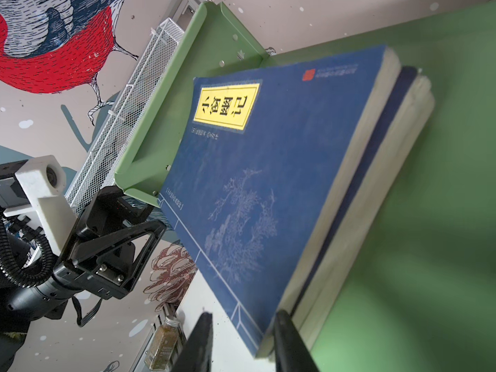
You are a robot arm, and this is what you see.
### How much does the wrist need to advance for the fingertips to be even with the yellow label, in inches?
5.0 in

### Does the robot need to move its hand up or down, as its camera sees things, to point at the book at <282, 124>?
up

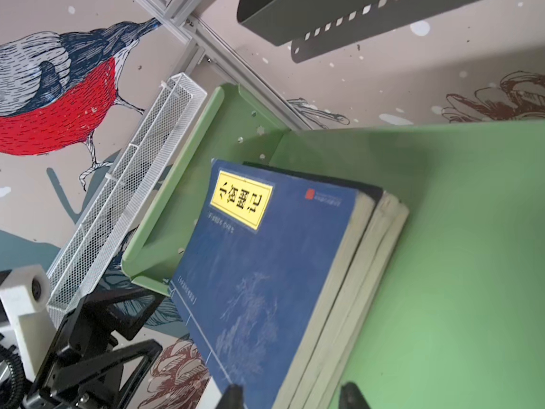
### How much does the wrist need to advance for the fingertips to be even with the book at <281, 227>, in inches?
4.5 in

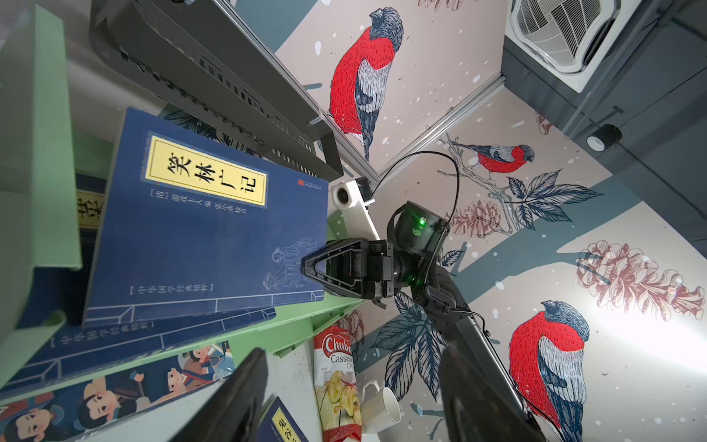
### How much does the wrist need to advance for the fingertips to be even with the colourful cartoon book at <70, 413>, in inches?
2.3 in

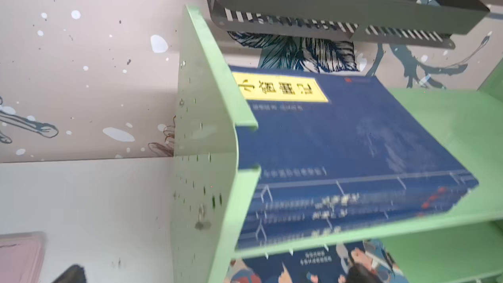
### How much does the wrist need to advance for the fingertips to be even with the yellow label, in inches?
6.1 in

